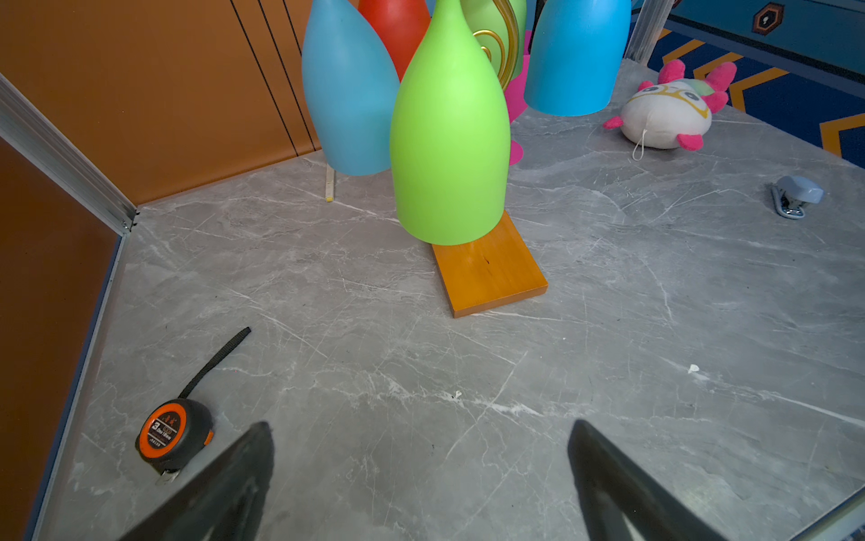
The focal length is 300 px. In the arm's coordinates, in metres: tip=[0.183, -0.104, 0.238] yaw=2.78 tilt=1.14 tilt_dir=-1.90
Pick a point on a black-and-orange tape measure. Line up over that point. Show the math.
Black-and-orange tape measure: pixel (170, 433)
Going straight down, the gripper lands at: (436, 494)
Gap right in the picture ≈ -0.253 m
Gap up in the picture ≈ 0.048 m
Picture right, in the arm's axes = (cos(yaw), sin(yaw)) = (cos(2.78), sin(2.78)) = (-0.935, 0.354)
Picture up, in the arm's axes = (-sin(yaw), cos(yaw)) = (-0.354, -0.935)
Move = gap right × picture right + gap up × picture up = -0.253 × (-0.935, 0.354) + 0.048 × (-0.354, -0.935) = (0.220, -0.134) m
New position = tip + move = (0.183, -0.104) + (0.220, -0.134) = (0.403, -0.238) m
Distance to move = √(0.220² + (-0.134)²) = 0.258 m
Already lined up (within 0.02 m)? 0.258 ≥ 0.02, so no
